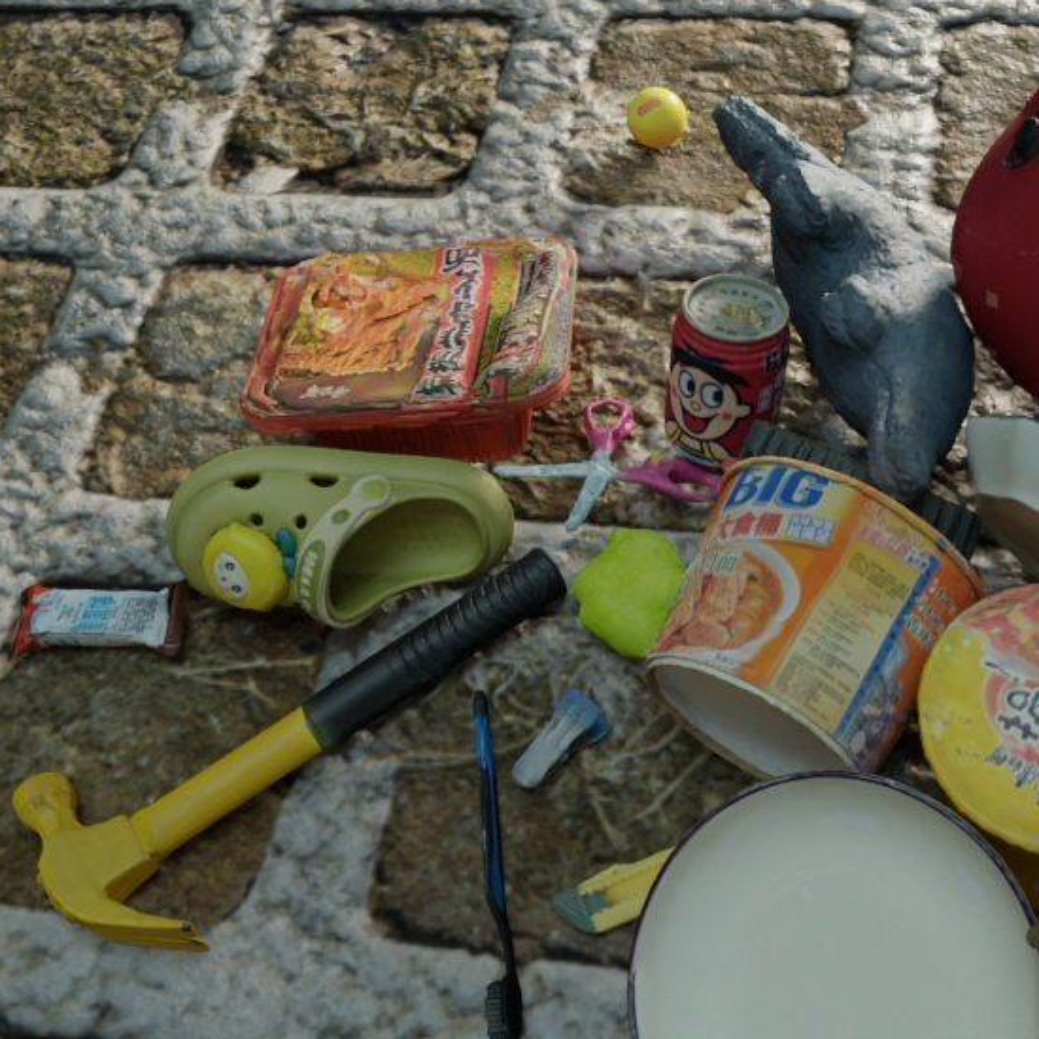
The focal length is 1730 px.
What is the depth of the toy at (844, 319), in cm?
98.3
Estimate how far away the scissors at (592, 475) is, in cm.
98.2
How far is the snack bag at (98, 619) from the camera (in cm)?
96.4
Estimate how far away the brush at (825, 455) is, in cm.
93.9
